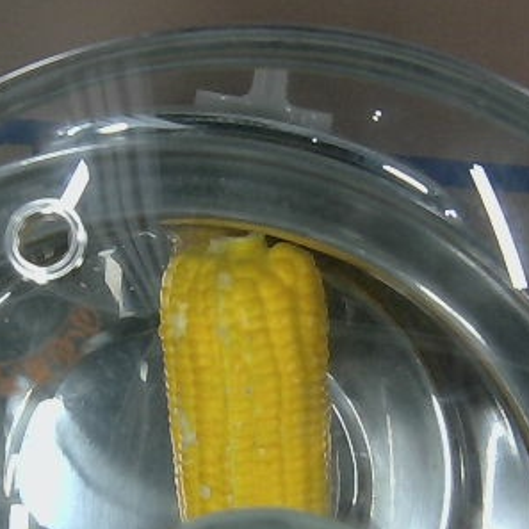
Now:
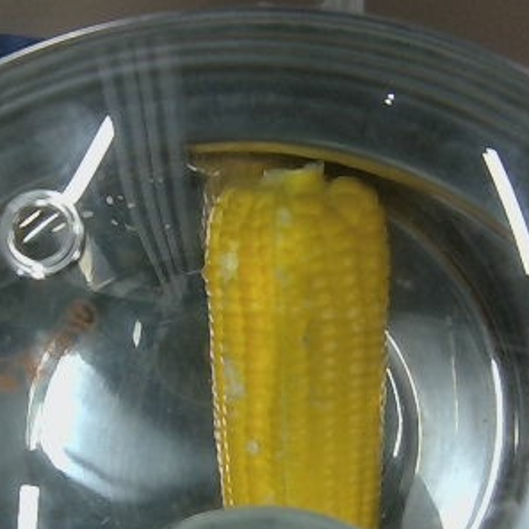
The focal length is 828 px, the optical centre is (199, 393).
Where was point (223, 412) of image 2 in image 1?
[179, 459]
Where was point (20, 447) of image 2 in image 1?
out of view
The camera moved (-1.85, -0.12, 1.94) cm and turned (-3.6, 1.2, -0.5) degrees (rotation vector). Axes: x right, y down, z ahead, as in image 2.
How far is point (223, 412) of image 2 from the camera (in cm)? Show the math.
In image 1: (179, 459)
Lens distortion: small
With the camera's turn undone = (179, 459) rotated by (3.6, -1.2, 0.5) degrees = (161, 407)
Shift in x = 161 - 223 = -62 px
Pixels from centre = 161 - 199 = -38 px
Depth = (focal length * move right - pixels from centre * move ahead) / shift = (828 * (-1.85) - (-38) * 1.94) / (-62) = (-1531.8 - (-73.72)) / (-62) = -1458.08 / (-62) = 23.5 cm
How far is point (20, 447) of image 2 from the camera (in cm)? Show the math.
In image 1: out of view, so can't triangulate
Depth: about 26.9 cm
